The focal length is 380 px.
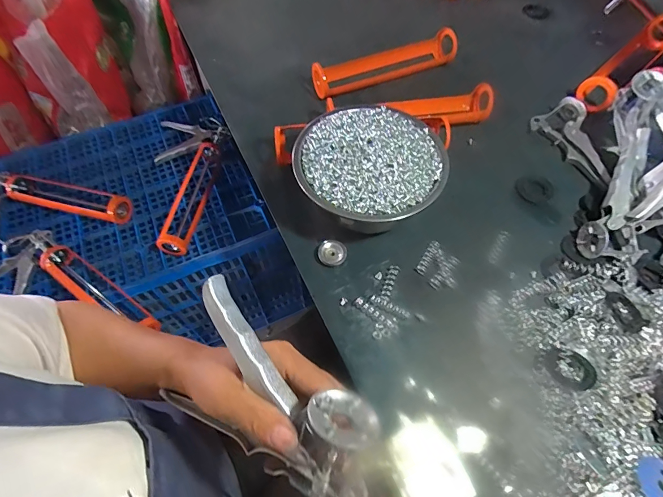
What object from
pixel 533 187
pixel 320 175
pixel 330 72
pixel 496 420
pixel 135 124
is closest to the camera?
pixel 496 420

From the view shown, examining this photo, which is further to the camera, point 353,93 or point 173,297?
point 173,297

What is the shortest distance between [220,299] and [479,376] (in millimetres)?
292

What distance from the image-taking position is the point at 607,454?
359 mm

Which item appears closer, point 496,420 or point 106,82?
point 496,420

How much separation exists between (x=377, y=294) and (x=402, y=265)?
0.052 metres

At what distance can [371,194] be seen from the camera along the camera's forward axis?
43.5 centimetres

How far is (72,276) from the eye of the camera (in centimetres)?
67.7

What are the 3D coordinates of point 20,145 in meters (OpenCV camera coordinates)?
(-0.753, -0.249, 0.894)

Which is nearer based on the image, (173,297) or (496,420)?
(496,420)

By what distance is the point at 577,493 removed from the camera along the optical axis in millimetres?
347

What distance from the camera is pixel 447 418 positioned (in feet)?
1.278

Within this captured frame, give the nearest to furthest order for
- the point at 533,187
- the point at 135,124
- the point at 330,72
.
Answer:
the point at 533,187 → the point at 330,72 → the point at 135,124

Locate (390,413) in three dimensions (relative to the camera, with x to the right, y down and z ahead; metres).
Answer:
(0.061, 0.172, 0.392)

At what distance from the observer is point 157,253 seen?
27.73 inches

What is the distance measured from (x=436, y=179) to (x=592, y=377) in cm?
26.4

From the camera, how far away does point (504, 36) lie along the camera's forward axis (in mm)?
713

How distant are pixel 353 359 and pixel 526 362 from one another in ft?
0.599

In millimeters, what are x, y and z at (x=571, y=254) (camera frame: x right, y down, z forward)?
(301, 8, 484)

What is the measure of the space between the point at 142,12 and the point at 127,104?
0.975 feet

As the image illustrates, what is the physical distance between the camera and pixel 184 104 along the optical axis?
2.942 ft

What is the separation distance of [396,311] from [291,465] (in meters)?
0.227

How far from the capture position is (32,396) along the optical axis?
0.741 ft
